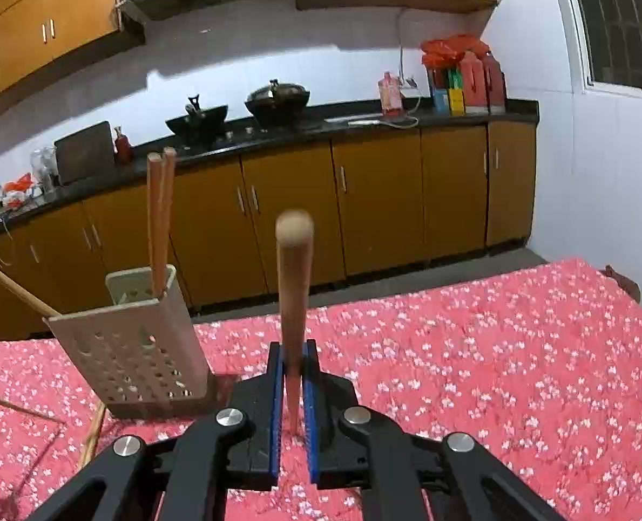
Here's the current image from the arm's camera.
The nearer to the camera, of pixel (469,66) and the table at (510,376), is the table at (510,376).
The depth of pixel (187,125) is 1.34 metres.
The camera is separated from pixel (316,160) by 1.34 metres.
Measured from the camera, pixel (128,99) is 1.53 metres away.
